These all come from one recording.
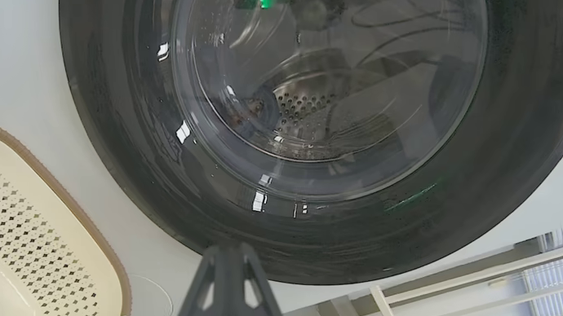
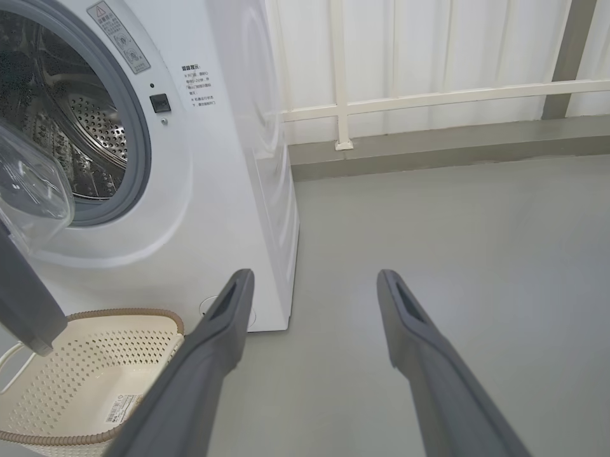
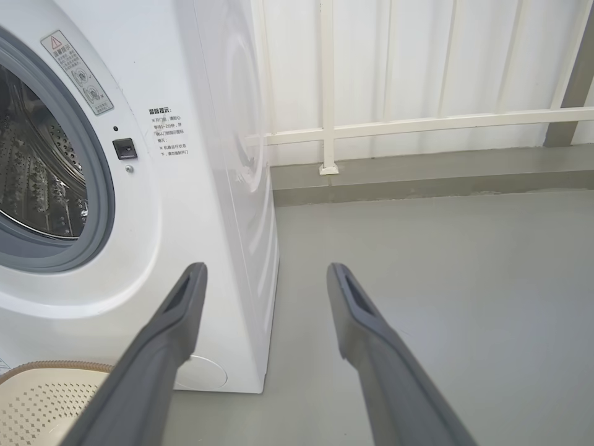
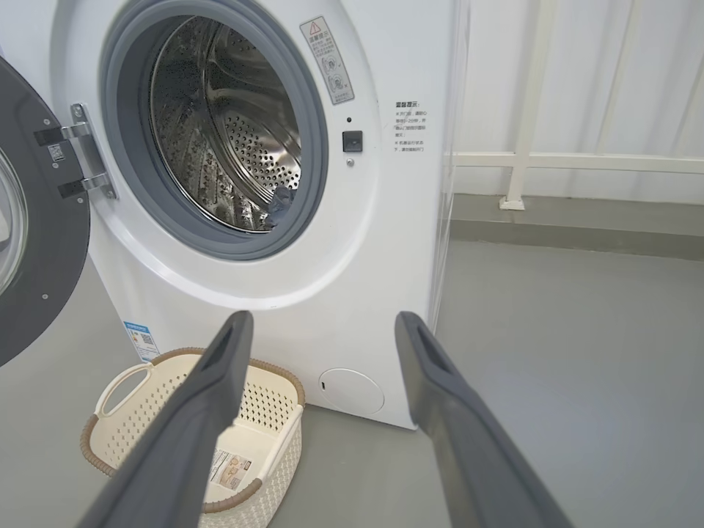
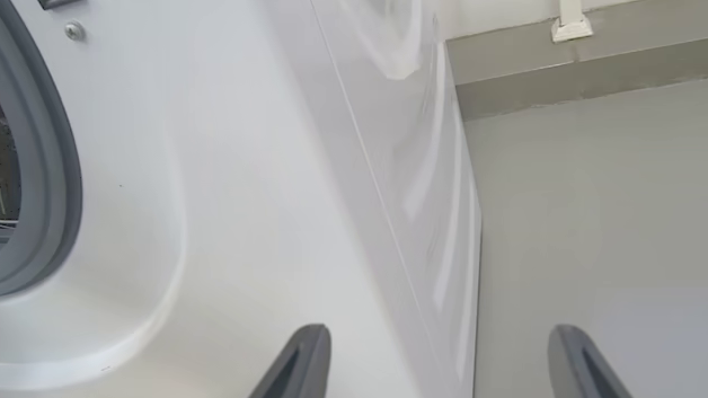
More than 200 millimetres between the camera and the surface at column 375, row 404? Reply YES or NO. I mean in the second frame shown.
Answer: YES.
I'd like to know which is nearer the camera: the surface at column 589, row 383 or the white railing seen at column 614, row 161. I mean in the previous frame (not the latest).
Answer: The surface at column 589, row 383.
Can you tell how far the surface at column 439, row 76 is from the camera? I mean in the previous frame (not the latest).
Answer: 316 millimetres.
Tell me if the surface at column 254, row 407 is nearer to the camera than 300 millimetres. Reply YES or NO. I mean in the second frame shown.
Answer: NO.
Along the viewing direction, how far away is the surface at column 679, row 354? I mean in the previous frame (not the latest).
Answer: 725 millimetres.
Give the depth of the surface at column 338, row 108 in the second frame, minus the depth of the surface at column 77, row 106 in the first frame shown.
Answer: 705 millimetres.
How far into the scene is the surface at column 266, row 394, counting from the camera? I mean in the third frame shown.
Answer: 527 millimetres.
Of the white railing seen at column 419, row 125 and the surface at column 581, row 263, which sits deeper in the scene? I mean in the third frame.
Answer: The white railing seen at column 419, row 125.
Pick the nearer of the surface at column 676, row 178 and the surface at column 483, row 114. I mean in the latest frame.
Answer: The surface at column 676, row 178.
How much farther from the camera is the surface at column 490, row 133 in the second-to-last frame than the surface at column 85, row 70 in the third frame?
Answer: 797 millimetres.
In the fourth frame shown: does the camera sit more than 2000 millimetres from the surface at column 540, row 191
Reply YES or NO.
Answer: NO.
